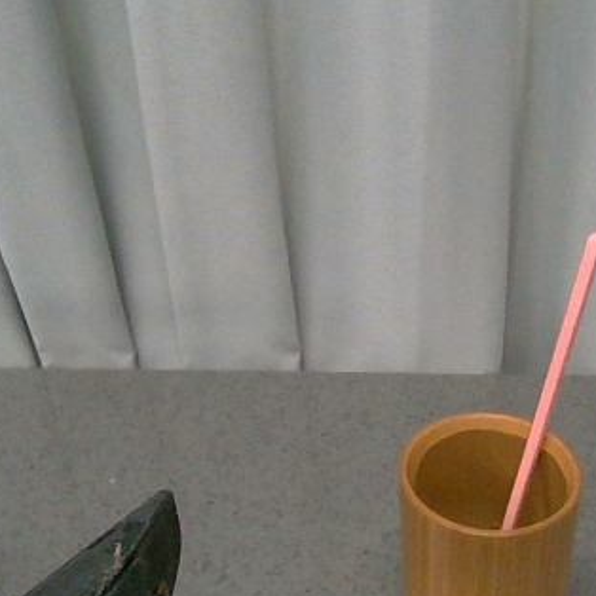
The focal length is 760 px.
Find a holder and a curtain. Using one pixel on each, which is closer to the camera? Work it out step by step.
Holder: at (488, 570), depth ≈ 31.7 cm
Curtain: at (281, 105), depth ≈ 55.2 cm
Comparison: 31.7 < 55.2
Answer: holder
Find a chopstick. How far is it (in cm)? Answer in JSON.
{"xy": [555, 378], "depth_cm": 34.8}
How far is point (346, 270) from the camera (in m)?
0.61
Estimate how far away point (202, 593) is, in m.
0.44
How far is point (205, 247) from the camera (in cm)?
57.4
